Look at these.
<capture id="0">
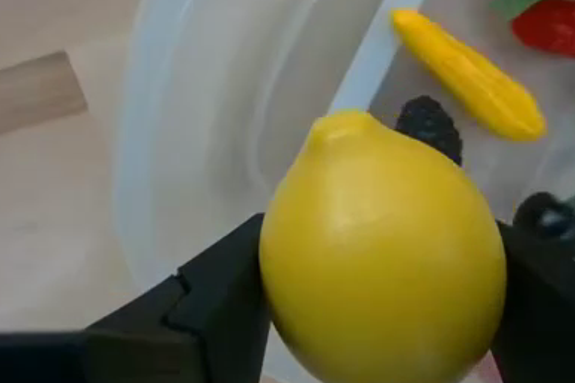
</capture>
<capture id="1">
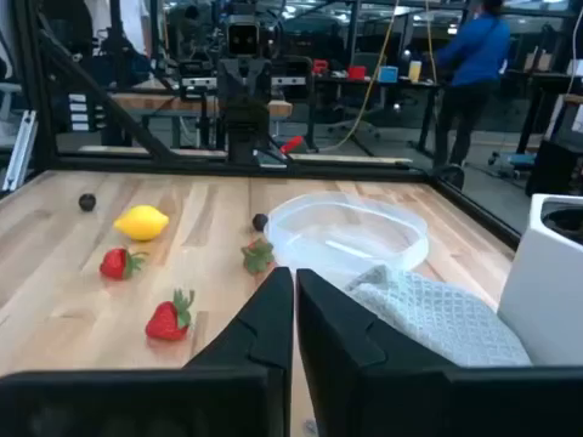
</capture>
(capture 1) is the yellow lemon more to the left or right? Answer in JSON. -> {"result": "left"}
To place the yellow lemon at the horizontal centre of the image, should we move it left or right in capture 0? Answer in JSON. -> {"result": "left"}
